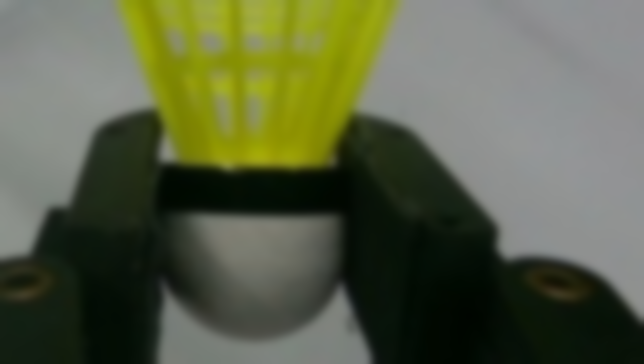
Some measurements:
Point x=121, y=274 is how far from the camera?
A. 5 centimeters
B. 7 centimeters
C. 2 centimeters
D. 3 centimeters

B

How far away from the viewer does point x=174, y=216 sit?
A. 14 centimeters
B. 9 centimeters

B

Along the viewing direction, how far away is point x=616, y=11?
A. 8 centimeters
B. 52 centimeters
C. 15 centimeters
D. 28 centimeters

D

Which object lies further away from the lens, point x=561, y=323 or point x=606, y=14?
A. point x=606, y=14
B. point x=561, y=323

A

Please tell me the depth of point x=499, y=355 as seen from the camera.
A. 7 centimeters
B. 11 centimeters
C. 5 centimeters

A

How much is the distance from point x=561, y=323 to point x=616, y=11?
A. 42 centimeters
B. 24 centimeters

B

